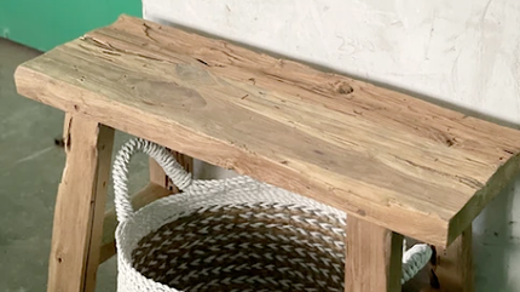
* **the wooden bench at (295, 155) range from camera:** 1.65 m.
